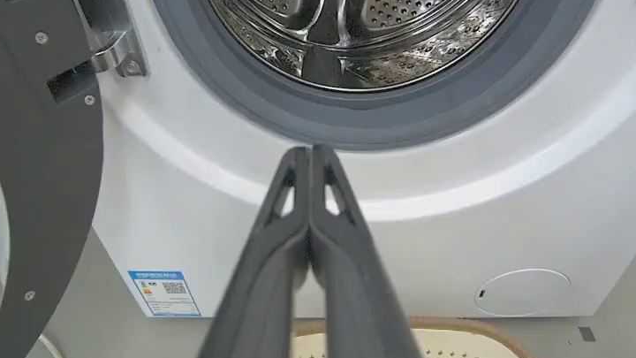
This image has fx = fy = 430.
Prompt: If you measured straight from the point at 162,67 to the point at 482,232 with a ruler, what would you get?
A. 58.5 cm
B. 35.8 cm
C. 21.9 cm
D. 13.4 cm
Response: B. 35.8 cm

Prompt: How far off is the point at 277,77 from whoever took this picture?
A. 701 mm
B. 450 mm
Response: B. 450 mm

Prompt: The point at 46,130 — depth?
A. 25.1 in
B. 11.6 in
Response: B. 11.6 in

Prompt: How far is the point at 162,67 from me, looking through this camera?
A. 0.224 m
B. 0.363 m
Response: B. 0.363 m

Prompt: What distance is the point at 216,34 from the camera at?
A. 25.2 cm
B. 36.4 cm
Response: B. 36.4 cm

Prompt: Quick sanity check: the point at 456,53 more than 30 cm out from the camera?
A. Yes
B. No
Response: A. Yes

